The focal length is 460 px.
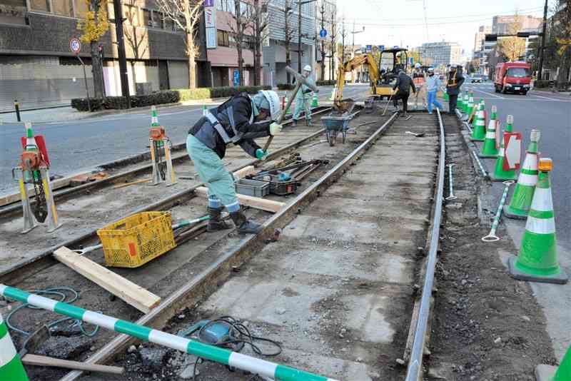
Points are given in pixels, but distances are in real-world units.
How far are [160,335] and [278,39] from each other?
6188cm

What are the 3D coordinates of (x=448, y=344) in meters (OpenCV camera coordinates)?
(1.22, 1.15, 3.45)

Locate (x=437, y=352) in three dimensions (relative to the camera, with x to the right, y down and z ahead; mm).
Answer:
(1100, 1172, 3352)

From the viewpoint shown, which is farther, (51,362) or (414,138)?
(414,138)

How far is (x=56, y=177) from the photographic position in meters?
8.82

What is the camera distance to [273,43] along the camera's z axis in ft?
204

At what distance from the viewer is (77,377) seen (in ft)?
9.76

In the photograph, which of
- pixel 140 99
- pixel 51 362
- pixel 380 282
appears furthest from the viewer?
pixel 140 99

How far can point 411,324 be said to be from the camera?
3.53 meters

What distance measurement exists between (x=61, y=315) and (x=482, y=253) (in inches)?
167

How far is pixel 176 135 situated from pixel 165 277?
11.0 m

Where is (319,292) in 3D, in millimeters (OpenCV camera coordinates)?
(309, 927, 4215)

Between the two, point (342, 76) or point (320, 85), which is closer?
point (342, 76)

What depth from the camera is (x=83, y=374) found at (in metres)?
3.02

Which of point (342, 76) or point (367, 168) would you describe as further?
point (342, 76)

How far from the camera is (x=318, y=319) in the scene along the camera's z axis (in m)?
3.75

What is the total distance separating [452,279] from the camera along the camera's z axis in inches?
178

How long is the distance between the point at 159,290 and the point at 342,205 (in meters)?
3.41

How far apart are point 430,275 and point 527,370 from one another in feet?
3.96

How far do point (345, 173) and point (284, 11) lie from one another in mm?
50013

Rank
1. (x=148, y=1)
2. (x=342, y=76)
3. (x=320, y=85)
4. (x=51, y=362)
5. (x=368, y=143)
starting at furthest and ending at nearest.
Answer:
(x=320, y=85), (x=148, y=1), (x=342, y=76), (x=368, y=143), (x=51, y=362)

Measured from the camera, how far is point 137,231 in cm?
461

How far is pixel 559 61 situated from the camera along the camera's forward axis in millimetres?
54250
